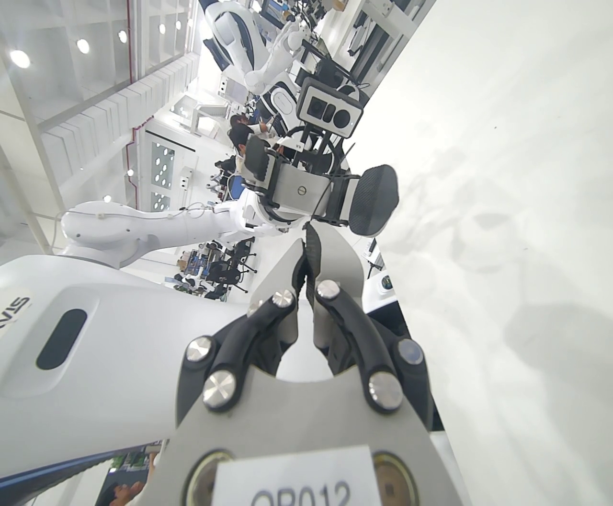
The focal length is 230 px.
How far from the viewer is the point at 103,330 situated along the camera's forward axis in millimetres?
285

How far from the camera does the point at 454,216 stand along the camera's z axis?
248 millimetres

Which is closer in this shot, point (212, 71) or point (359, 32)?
point (359, 32)

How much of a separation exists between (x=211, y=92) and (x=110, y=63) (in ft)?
6.35

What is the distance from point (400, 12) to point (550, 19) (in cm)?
130.7

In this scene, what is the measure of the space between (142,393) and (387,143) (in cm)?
54.2

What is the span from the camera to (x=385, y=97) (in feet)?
1.45

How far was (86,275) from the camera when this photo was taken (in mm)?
311

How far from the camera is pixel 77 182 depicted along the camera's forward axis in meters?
3.78

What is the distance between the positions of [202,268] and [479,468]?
4452mm

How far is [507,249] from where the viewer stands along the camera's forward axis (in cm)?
19.6

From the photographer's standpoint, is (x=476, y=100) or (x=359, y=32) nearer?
(x=476, y=100)

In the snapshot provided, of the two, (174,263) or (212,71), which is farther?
(212,71)

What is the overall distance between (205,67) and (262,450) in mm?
6959

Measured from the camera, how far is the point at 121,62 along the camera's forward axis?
3979 mm

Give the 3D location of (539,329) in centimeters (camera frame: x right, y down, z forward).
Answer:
(17.3, 6.7, 16.4)

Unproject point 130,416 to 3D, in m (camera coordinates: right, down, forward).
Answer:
(-0.234, 0.227, 0.272)

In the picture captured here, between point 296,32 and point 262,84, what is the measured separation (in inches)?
11.16

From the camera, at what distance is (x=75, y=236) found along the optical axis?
384 mm

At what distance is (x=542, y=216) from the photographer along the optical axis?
0.596ft

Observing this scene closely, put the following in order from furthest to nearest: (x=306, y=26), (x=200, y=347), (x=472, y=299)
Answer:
(x=306, y=26) → (x=472, y=299) → (x=200, y=347)

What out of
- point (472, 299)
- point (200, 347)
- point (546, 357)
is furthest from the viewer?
point (472, 299)

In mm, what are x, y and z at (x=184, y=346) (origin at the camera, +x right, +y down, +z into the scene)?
(-200, 167, 335)
